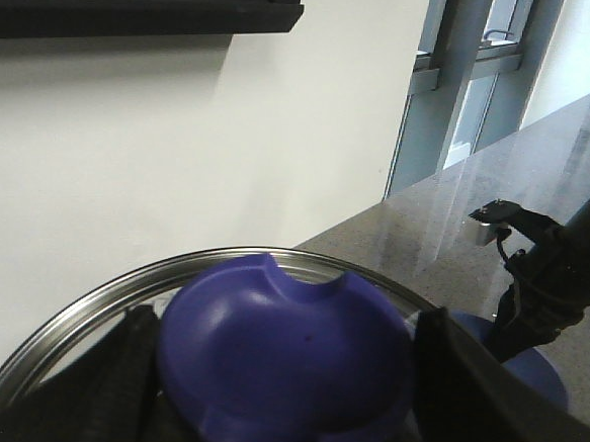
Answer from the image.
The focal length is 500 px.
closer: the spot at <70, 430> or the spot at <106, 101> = the spot at <70, 430>
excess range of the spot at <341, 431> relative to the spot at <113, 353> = 2.4 centimetres
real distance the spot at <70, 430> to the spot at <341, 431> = 6.2 centimetres
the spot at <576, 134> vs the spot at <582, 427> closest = the spot at <582, 427>
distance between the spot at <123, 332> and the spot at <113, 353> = 0.8 centimetres
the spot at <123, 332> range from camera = 9.4 centimetres
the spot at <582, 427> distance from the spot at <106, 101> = 38.5 centimetres
